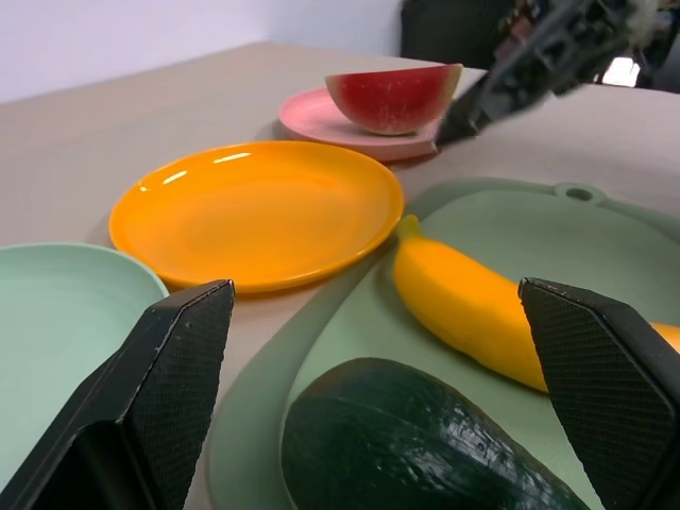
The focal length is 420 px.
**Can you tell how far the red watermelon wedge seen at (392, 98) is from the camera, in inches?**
14.0 in

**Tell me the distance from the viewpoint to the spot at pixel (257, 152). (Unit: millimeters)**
366 mm

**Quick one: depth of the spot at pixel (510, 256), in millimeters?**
256 mm

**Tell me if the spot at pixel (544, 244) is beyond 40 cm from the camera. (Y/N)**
N

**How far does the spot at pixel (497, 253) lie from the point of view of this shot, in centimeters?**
25.9 cm

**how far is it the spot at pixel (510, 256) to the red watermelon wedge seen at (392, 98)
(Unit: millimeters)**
179 mm

